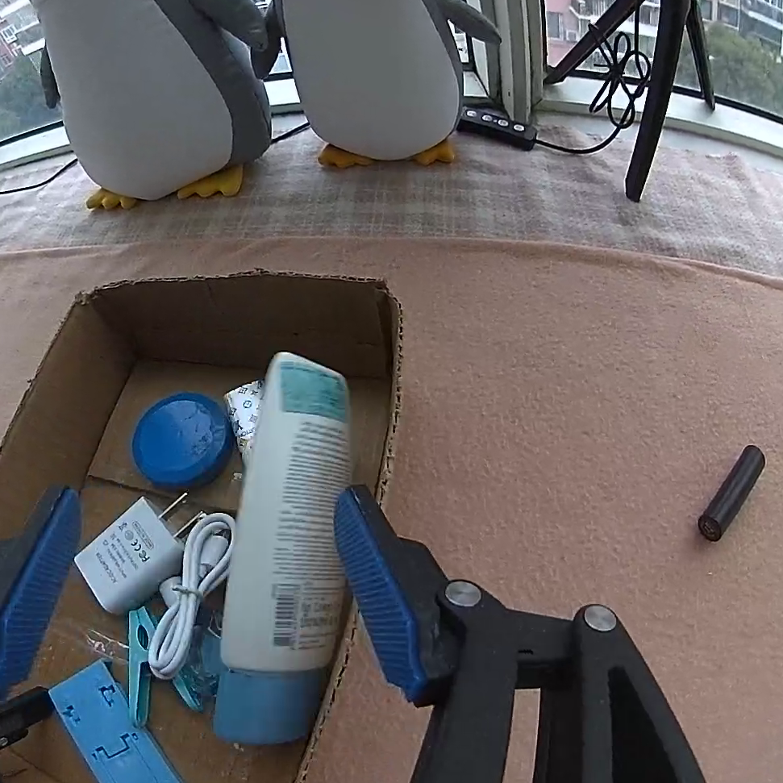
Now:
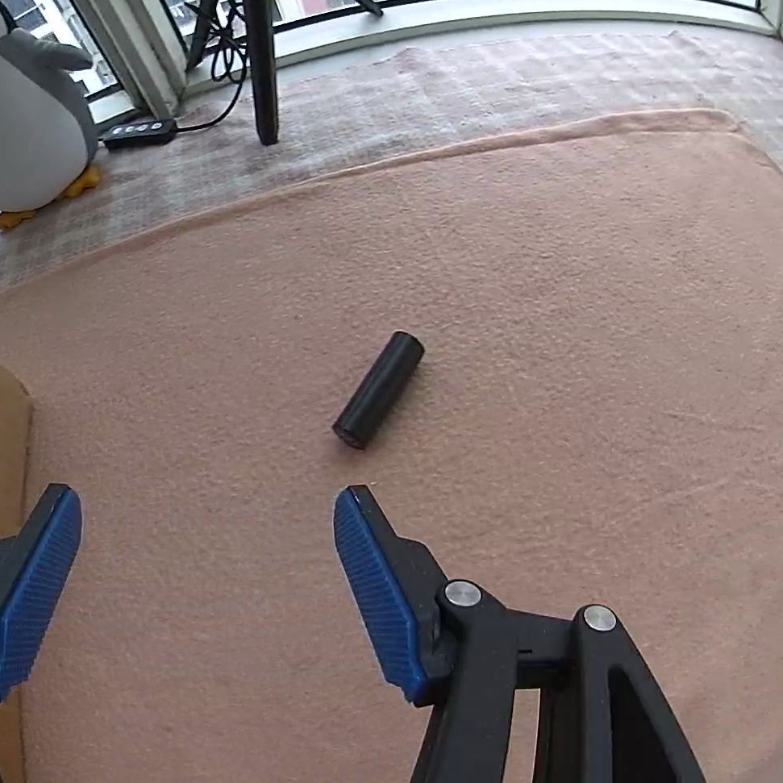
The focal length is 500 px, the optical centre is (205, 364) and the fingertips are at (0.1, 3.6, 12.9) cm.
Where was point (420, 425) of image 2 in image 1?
[744, 532]
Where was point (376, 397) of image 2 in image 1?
[736, 500]
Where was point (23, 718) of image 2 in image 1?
[314, 753]
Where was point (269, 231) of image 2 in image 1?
[650, 297]
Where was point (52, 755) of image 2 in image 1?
out of view
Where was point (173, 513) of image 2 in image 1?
[558, 561]
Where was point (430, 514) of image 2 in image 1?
[735, 611]
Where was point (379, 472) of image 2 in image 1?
[715, 564]
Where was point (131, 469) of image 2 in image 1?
[522, 502]
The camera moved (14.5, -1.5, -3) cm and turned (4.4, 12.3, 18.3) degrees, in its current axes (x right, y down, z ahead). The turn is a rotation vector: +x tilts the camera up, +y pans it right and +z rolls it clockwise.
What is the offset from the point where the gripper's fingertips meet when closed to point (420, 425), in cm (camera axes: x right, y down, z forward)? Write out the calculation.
Same point in image 1: (744, 532)
Lens distortion: too large to triangulate
Estimated depth ≈ 19.1 cm
Right of the camera ≈ 8.8 cm
Down from the camera ≈ 2.5 cm
From the fingertips = (right, down, depth) − fingertips = (8.8, 2.5, 19.1) − (0.1, 3.6, 12.9) = (8.7, -1.1, 6.2) cm
Between the fingers? no
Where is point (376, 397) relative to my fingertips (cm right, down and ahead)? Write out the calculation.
Same point in image 1: (736, 500)
Lens distortion: too large to triangulate
Estimated depth ≈ 19.1 cm
Right of the camera ≈ 6.8 cm
Down from the camera ≈ 1.3 cm
From the fingertips = (right, down, depth) − fingertips = (6.8, 1.3, 19.1) − (0.1, 3.6, 12.9) = (6.7, -2.3, 6.2) cm
Between the fingers? no
